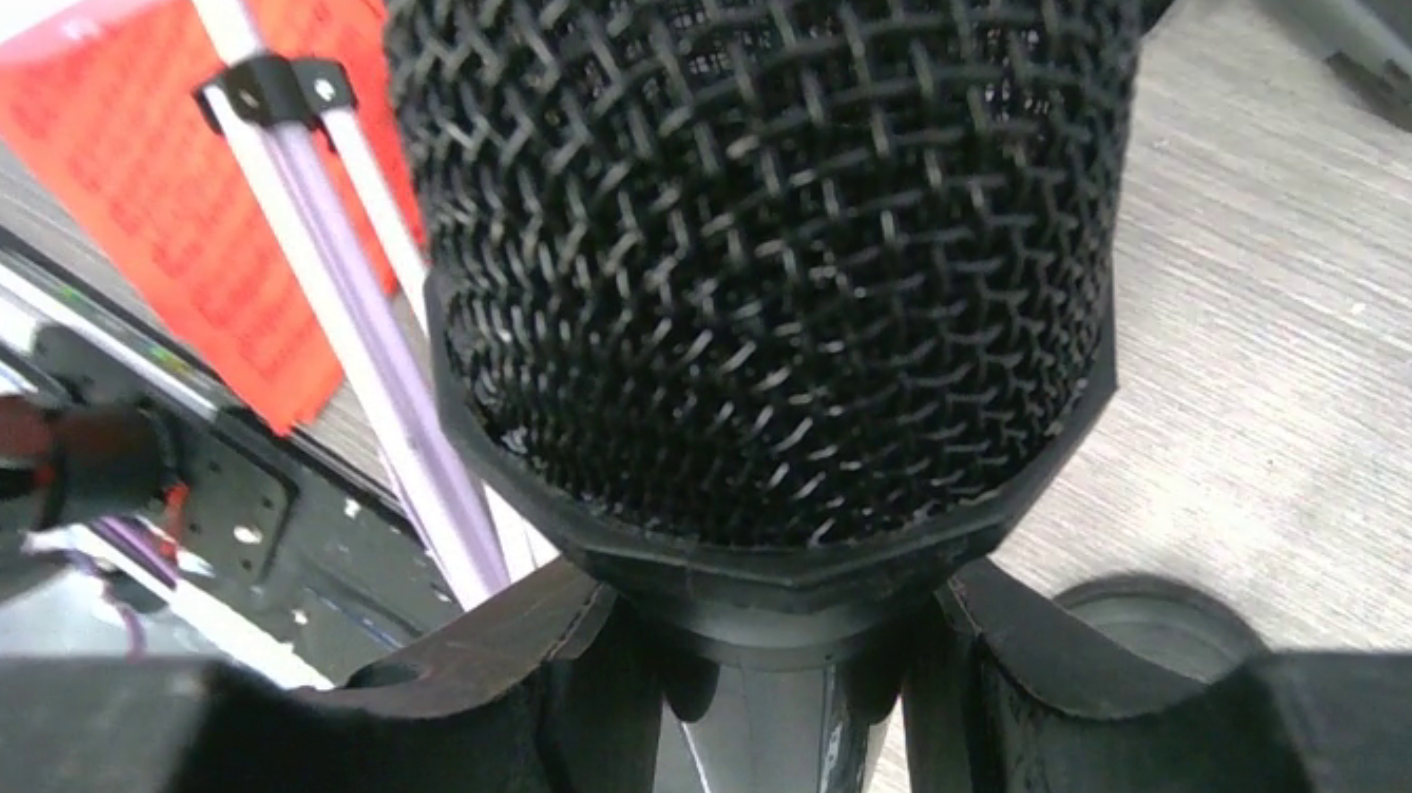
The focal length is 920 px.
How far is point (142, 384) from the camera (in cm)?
51.1
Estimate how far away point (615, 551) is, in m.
0.076
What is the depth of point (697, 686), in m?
0.109
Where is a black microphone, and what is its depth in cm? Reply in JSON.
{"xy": [762, 98], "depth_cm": 5.7}
